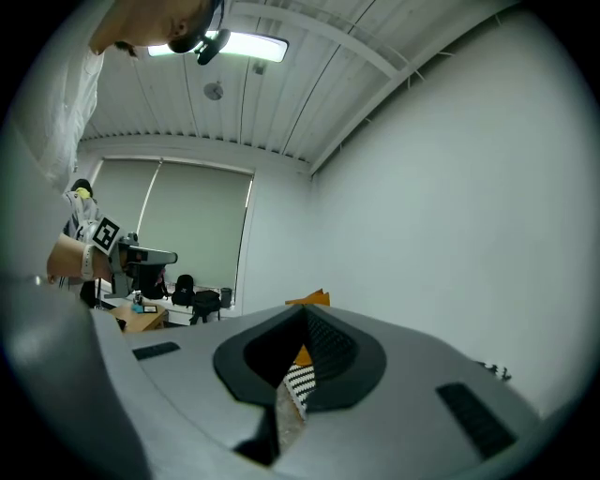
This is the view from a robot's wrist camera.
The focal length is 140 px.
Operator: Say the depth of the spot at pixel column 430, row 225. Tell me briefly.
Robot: 0.69 meters, roughly.
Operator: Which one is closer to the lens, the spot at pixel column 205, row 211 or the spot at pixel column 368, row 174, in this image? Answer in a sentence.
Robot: The spot at pixel column 368, row 174 is nearer the lens.
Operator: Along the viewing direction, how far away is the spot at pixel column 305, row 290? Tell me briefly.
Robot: Approximately 2.03 meters.
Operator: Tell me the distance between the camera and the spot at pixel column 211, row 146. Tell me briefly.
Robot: 1.81 meters from the camera.
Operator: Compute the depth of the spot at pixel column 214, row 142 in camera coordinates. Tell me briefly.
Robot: The depth is 1.83 meters.
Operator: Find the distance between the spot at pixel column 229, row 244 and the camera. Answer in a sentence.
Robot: The spot at pixel column 229, row 244 sits about 1.92 meters away.
